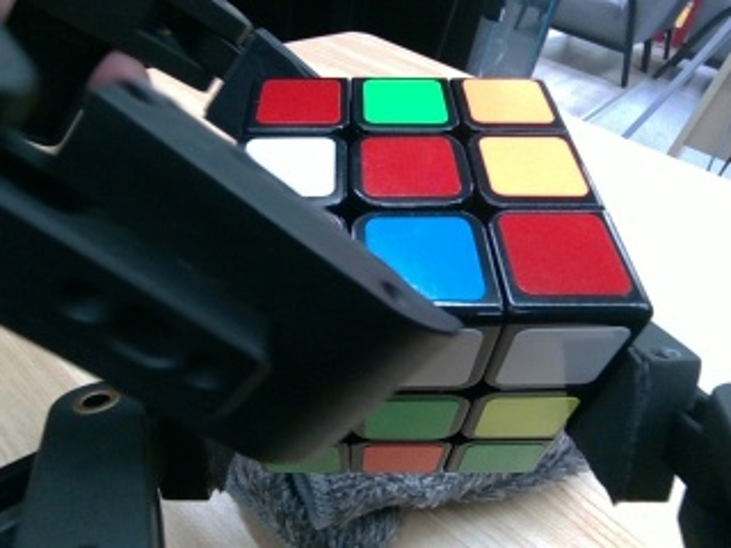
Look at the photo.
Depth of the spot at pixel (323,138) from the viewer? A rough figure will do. 8cm
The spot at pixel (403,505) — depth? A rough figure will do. 17cm
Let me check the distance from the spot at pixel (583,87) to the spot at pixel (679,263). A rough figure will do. 275cm
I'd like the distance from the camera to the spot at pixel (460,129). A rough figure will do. 9cm
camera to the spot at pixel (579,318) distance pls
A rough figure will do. 7cm
